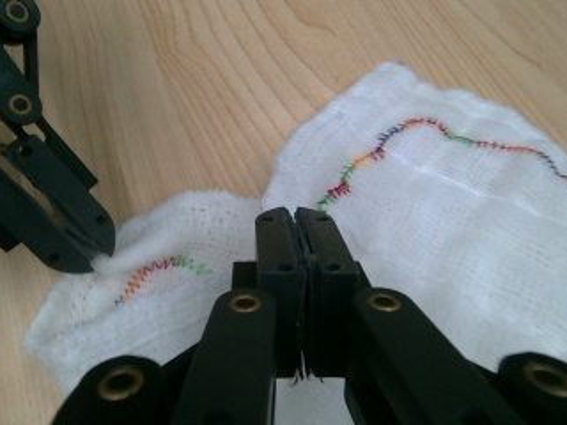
the spot at pixel (64, 75) camera depth: 15.2 cm
camera proximity the spot at pixel (544, 27) vs the spot at pixel (77, 291): The spot at pixel (77, 291)
estimated depth of the spot at pixel (167, 174): 14.3 cm
deeper of the spot at pixel (34, 238) and the spot at pixel (528, 158): The spot at pixel (528, 158)
distance camera to the spot at pixel (310, 124): 15.6 cm
